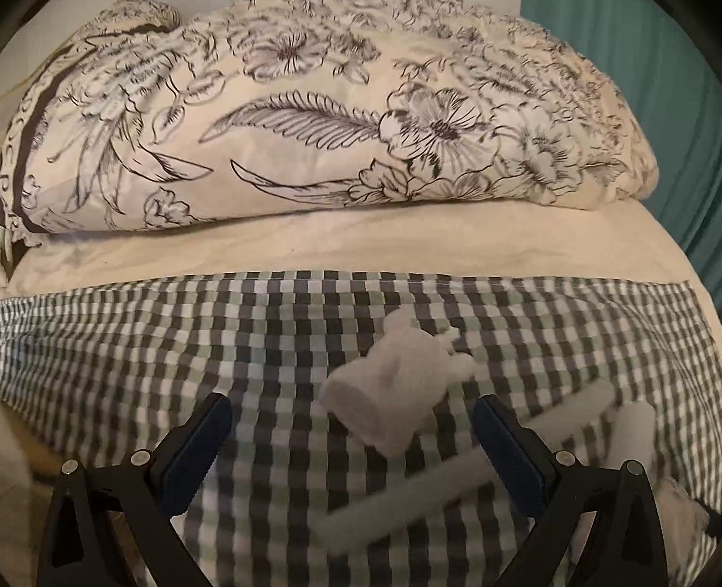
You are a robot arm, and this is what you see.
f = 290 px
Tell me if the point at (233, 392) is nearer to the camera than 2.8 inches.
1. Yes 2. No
2.
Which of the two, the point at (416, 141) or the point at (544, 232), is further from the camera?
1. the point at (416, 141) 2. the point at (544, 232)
2.
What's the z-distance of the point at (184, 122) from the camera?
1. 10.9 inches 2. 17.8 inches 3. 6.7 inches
3.
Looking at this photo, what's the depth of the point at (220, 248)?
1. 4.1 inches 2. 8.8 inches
2.
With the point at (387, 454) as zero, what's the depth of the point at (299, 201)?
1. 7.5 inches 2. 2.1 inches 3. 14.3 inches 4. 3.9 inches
4.
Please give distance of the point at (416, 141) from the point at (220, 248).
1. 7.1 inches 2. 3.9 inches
1.
